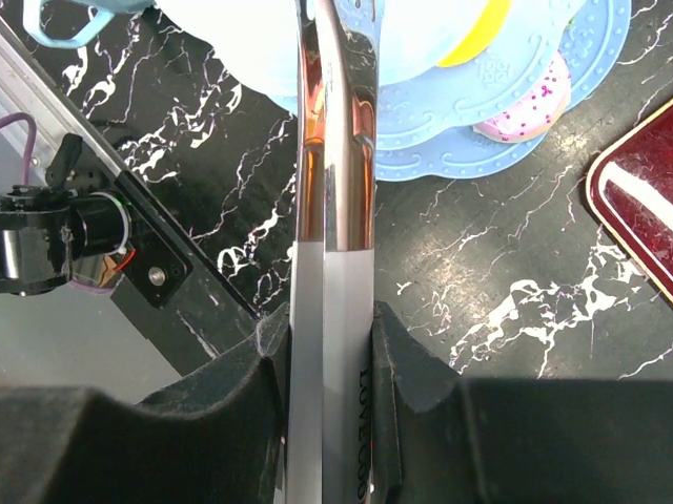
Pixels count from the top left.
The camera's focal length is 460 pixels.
**camera frame (x right, y up, z backward): where is the pink donut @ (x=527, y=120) relative to the fingertip point, in centimetres?**
[11.8, 10.6, -14.4]

